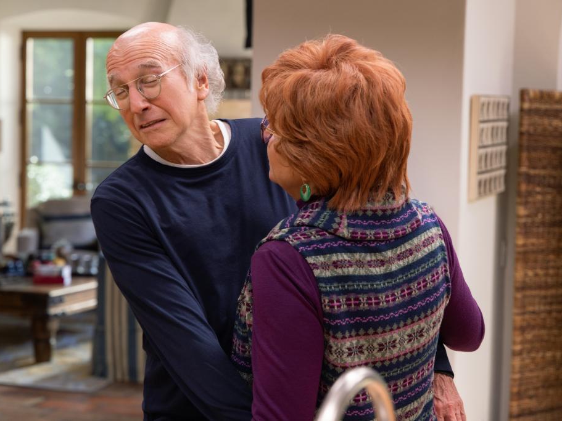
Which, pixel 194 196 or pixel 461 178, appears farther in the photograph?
pixel 461 178

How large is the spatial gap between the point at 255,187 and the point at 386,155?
501mm

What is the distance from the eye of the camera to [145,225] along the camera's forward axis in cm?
154

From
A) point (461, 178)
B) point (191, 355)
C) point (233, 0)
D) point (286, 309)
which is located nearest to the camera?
point (286, 309)

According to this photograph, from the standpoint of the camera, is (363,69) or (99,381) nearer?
(363,69)

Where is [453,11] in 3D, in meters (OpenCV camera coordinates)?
(0.58, -0.68, 2.86)

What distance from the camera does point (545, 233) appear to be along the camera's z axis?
369 centimetres

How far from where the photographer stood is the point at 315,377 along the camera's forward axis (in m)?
1.22

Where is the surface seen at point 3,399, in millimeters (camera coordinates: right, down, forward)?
(-1707, 1161, 5177)

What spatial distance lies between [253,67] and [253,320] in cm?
200

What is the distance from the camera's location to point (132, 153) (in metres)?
9.44

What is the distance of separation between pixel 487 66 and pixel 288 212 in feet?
6.12

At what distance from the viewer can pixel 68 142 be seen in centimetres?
1040

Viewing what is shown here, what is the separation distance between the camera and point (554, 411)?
380cm

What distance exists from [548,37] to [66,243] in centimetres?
471

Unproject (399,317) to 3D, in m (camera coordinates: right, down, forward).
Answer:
(0.18, 0.16, 1.27)

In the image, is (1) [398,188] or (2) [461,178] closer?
(1) [398,188]

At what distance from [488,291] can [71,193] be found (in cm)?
758

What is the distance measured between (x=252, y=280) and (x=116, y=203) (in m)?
0.41

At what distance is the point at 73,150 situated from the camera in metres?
10.3

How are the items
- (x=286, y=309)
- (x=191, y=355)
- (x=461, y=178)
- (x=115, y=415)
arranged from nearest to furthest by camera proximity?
(x=286, y=309) < (x=191, y=355) < (x=461, y=178) < (x=115, y=415)

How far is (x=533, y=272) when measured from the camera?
12.0ft

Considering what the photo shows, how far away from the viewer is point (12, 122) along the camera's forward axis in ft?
34.0
